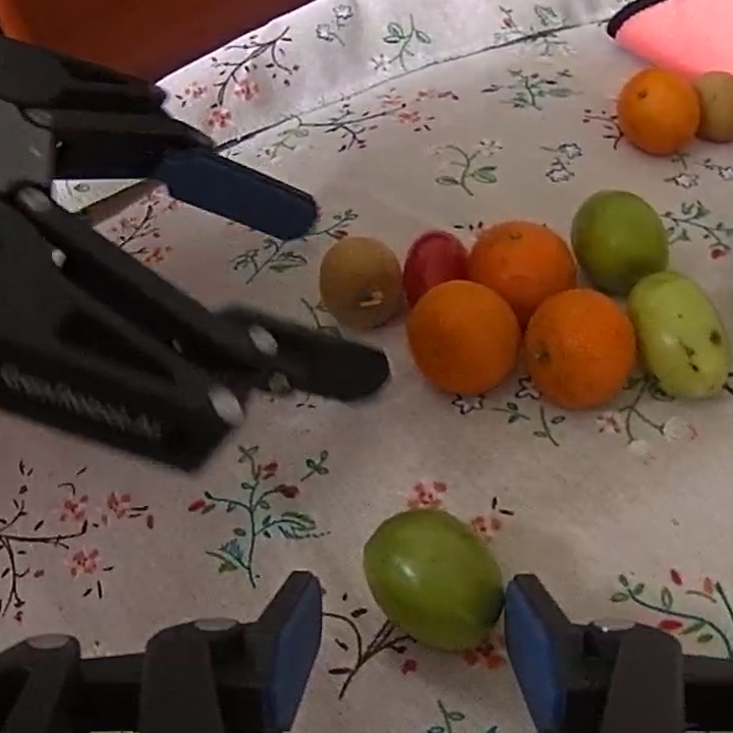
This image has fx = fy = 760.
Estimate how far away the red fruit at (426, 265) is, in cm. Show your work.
True size ≈ 2.2 cm
Edges: (402, 279), (463, 246)
Size in pixels = √((463 − 402)² + (279 − 246)²) = 69 px
Depth = focal length × true size ÷ size in pixels = 760 × 2.2 ÷ 69 = 24.2 cm
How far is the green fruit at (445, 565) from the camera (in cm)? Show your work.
True size ≈ 2.5 cm
Edges: (399, 626), (473, 529)
Size in pixels = √((473 − 399)² + (626 − 529)²) = 122 px
Depth = focal length × true size ÷ size in pixels = 760 × 2.5 ÷ 122 = 15.6 cm
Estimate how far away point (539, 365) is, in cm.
19.9
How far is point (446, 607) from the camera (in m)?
0.142
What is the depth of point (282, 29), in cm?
32.5
